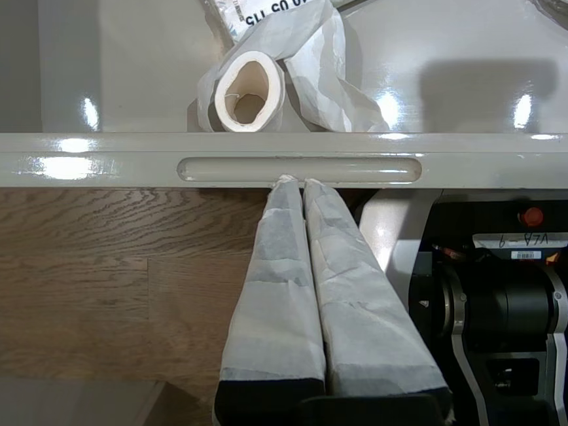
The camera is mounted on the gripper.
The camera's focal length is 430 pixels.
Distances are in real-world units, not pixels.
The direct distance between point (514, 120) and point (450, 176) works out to 26.6 centimeters.
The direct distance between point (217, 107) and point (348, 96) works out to 12.7 centimeters.
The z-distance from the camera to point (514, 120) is 43.2 centimeters.
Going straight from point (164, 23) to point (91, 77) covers 9.0 centimeters.
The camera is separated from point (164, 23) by 41.0 centimeters.
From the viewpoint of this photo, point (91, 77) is 41.3 centimeters away.
